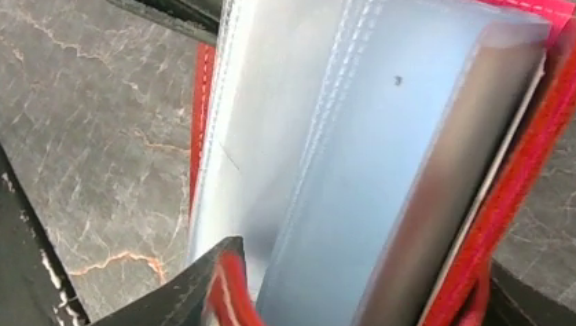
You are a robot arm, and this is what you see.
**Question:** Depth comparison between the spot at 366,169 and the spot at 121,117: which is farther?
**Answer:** The spot at 121,117

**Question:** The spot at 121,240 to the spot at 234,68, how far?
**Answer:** 22.5 cm

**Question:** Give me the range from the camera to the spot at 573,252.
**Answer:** 21.0 cm

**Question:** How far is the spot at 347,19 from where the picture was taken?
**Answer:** 11.9 cm

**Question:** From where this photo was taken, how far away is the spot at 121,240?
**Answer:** 32.9 cm

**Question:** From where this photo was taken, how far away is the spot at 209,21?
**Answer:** 14.8 cm

